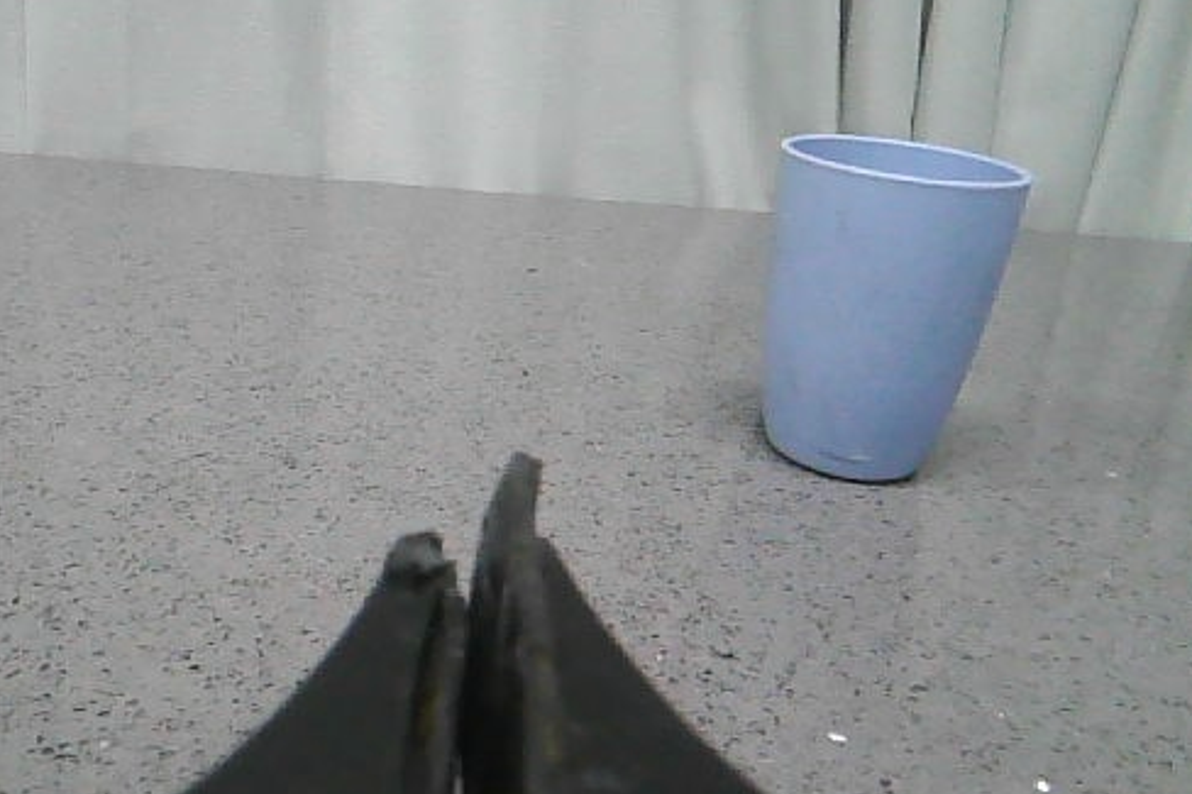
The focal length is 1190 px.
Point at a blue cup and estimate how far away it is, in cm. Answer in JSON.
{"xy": [890, 301], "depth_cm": 37.3}
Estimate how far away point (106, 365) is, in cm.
44.6
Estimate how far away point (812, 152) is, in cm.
41.8
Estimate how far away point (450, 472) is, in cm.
38.6
